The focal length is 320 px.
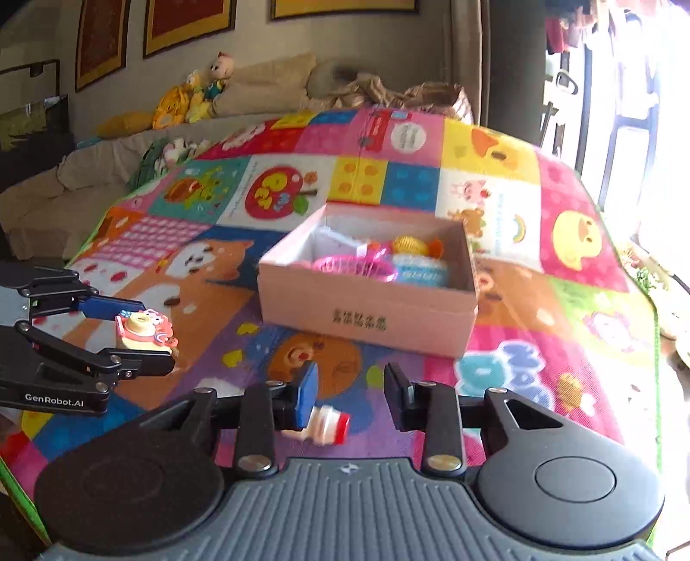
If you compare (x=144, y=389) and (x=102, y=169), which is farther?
(x=102, y=169)

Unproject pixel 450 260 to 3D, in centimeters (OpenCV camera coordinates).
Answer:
(12.9, -4.0, 39.6)

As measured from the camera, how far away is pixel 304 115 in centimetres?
71.3

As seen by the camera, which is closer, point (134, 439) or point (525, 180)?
point (134, 439)

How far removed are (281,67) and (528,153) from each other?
47.62 inches

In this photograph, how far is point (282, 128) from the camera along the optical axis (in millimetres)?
679

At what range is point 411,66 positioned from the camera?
3.764 feet

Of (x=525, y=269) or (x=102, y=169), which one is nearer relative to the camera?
(x=525, y=269)

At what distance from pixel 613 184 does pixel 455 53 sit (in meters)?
2.674

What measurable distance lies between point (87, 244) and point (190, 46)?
153.2cm

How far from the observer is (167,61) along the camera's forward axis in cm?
131.0

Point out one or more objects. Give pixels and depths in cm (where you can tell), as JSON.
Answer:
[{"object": "small yogurt drink bottle", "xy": [327, 425]}, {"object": "open pink cardboard box", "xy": [366, 311], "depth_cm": 28.5}, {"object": "colourful patchwork play mat", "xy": [560, 345], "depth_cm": 29.5}]

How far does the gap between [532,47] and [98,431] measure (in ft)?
4.502

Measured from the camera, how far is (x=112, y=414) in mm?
205

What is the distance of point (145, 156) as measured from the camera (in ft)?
3.379

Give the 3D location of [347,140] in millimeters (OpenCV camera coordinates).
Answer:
(-5, -315, 619)

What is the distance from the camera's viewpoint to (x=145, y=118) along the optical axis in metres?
1.413

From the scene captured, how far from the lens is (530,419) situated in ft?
0.240
